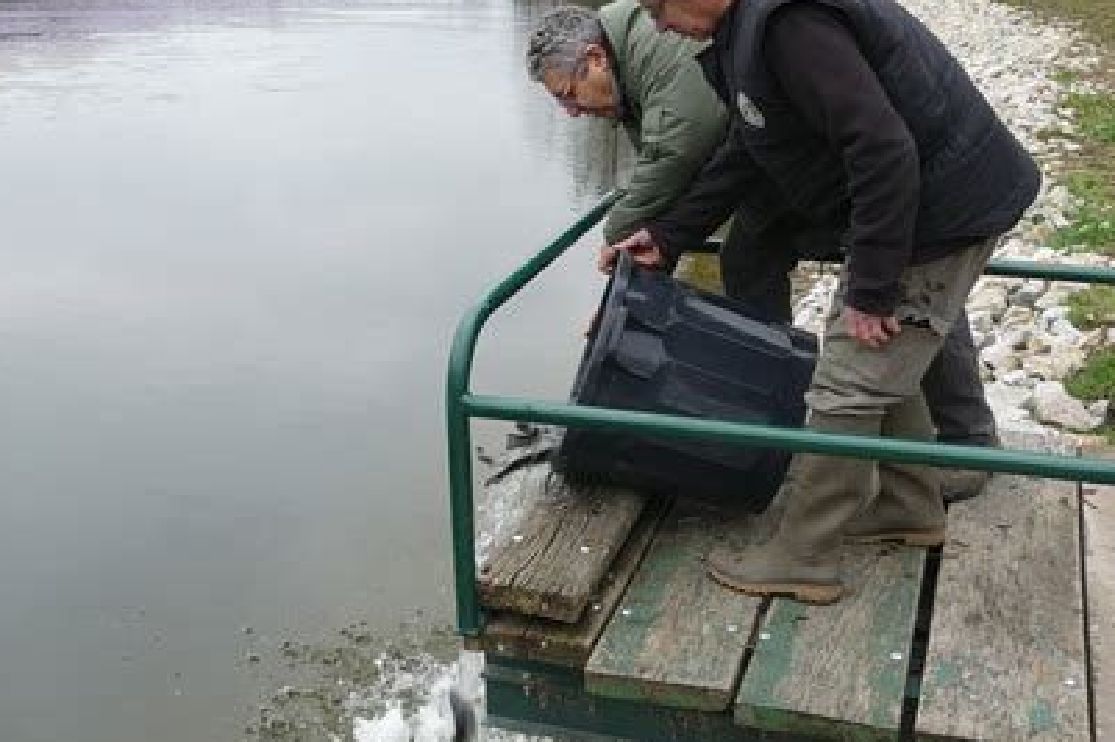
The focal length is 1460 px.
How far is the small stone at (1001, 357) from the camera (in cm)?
630.3
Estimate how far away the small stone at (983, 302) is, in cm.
712.9
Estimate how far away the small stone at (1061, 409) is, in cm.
546.5
